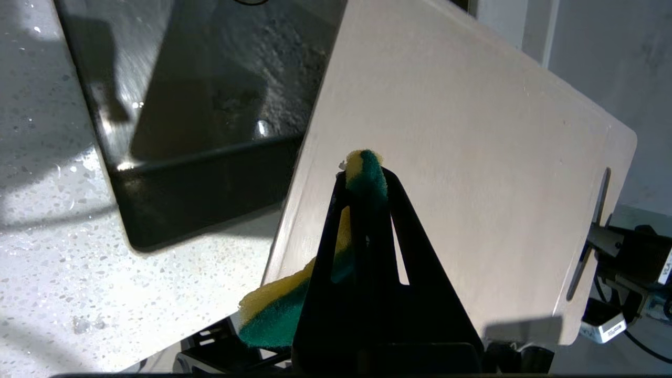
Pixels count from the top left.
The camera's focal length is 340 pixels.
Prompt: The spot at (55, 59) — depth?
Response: 0.23 meters

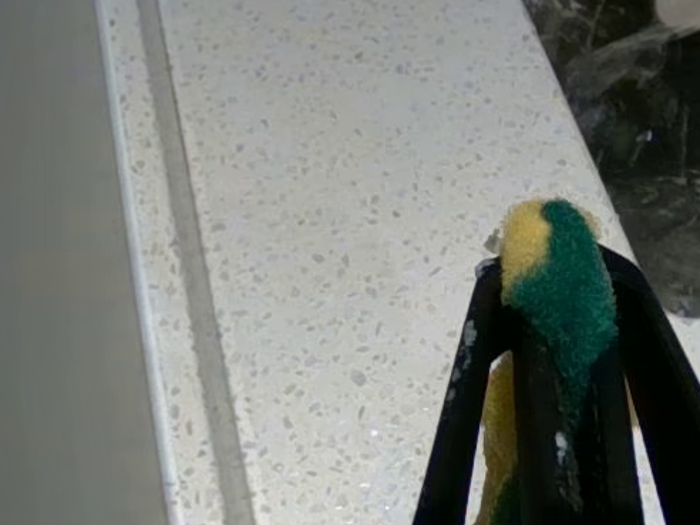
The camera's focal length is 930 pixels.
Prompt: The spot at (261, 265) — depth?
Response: 0.36 meters

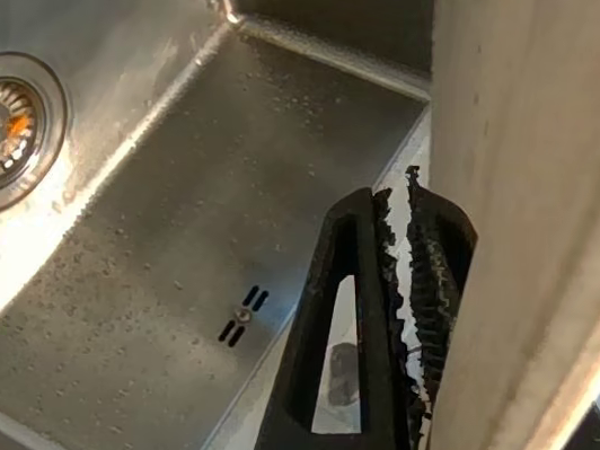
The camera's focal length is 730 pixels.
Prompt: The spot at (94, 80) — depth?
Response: 0.55 meters

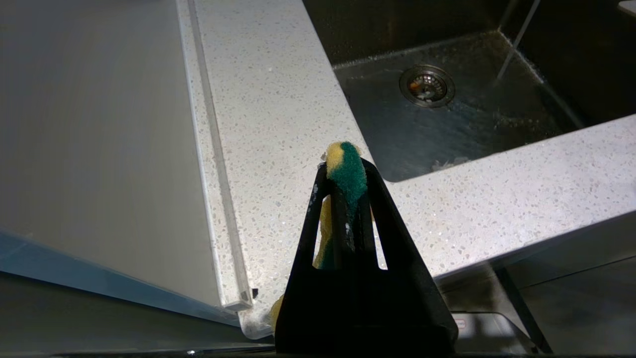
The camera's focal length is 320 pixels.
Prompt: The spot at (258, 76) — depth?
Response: 0.41 meters

